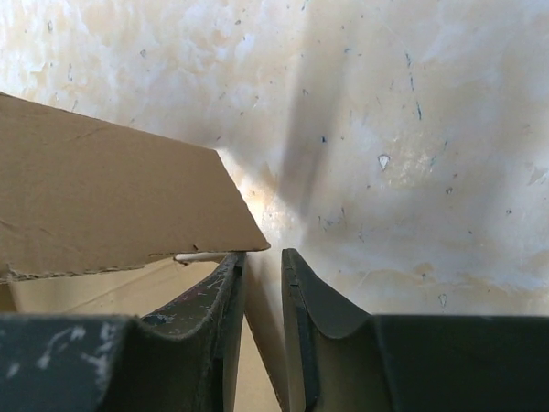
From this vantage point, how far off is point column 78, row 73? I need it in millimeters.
Estimated at 239 mm.

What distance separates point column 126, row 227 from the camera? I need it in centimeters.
Looks like 11 cm.

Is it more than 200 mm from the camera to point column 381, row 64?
No

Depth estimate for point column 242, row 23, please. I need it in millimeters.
Estimated at 163 mm.

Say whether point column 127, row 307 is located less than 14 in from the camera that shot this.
Yes

